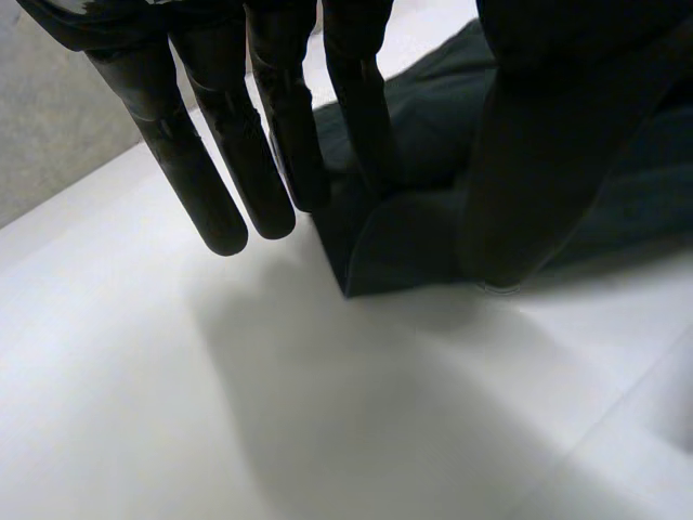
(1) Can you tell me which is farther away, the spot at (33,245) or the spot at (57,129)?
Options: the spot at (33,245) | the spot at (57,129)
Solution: the spot at (57,129)
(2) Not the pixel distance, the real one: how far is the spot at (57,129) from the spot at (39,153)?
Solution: 3cm
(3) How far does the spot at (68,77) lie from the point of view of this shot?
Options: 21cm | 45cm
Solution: 45cm
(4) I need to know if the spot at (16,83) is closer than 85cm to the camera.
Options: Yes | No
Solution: Yes
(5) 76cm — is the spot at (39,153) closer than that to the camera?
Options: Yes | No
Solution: Yes
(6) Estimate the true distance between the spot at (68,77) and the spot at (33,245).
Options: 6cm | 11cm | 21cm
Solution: 21cm
